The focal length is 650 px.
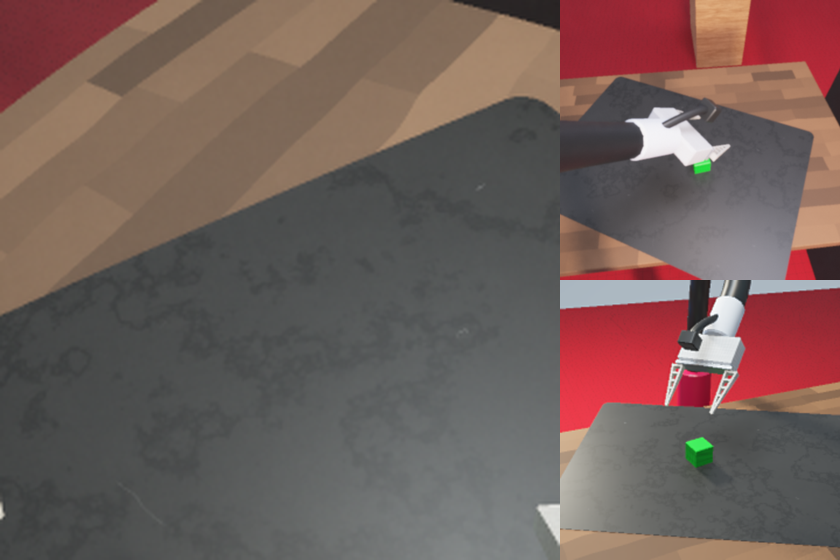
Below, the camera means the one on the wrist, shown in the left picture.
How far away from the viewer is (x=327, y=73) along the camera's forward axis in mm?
356

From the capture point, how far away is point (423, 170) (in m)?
0.296

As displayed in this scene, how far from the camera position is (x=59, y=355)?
0.263 meters

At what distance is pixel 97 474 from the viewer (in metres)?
0.228
